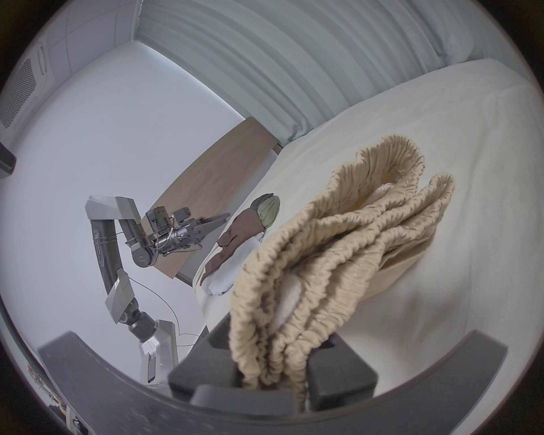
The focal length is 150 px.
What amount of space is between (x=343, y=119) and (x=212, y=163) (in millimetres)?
953

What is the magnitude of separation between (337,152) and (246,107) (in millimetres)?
1106

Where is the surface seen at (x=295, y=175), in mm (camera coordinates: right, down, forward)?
(115, -204, 686)

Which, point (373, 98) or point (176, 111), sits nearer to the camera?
point (373, 98)

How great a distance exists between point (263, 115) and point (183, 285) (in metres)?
1.535

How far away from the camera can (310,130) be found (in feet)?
3.701

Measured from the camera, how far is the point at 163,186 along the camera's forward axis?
2.886 ft

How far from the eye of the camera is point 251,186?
1205mm

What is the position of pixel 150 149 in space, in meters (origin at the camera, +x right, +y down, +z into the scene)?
(-0.900, -0.505, 0.835)

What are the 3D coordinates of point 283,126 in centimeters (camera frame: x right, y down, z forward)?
(10.6, -82.7, 119.1)

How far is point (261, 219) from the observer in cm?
58.0

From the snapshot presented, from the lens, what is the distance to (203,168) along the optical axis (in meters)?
0.995

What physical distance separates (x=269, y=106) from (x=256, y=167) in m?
0.562

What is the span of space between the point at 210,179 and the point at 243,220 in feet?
1.855

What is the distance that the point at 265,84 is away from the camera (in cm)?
94.1

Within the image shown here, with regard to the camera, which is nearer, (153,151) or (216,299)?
(216,299)

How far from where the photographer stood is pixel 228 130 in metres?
1.195

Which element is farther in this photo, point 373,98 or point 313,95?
point 313,95

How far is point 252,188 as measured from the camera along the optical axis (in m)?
1.209

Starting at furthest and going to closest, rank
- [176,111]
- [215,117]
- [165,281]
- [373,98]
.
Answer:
[215,117]
[176,111]
[165,281]
[373,98]

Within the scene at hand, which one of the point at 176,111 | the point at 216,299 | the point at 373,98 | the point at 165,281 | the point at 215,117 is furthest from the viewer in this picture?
the point at 215,117

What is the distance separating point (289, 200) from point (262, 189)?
1.368ft

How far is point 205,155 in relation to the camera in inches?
39.80
